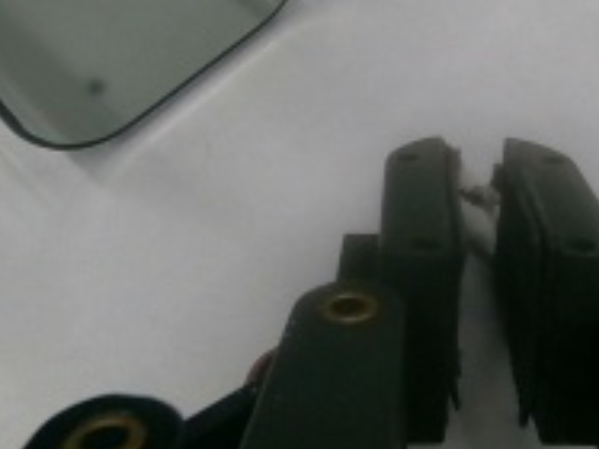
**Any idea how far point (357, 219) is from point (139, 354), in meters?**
Around 0.039 m, point to point.

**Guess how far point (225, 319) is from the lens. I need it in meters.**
Maybe 0.111 m.

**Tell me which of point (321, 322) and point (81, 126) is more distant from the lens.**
That's point (81, 126).

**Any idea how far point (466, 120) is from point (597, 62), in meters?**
approx 0.029 m

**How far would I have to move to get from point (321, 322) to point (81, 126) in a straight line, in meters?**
The distance is about 0.077 m.

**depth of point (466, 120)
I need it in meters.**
I'd estimate 0.121 m.

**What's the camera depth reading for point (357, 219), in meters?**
It's 0.115 m away.

